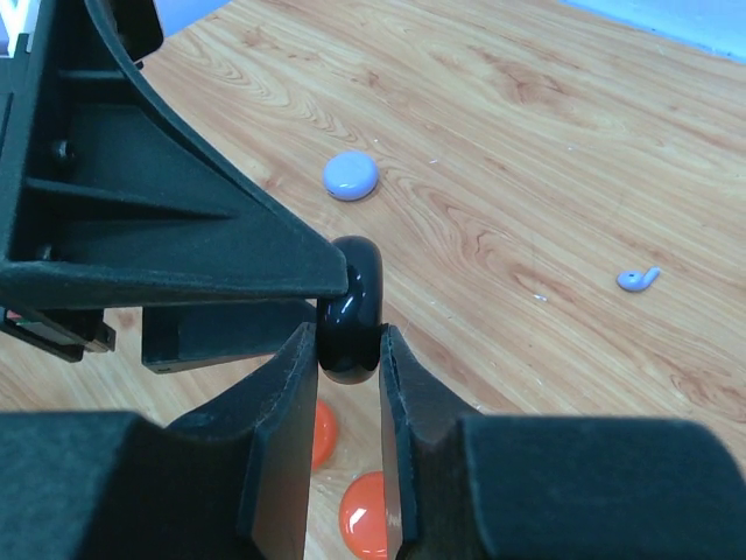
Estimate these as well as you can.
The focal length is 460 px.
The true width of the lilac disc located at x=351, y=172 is 49mm.
